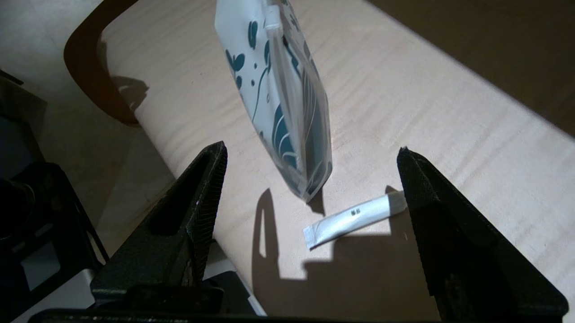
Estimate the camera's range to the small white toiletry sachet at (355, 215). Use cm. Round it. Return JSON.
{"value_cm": 17}
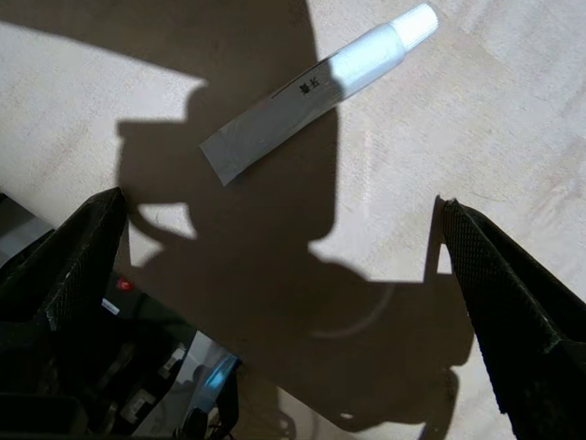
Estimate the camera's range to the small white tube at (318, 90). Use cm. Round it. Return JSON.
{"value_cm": 12}
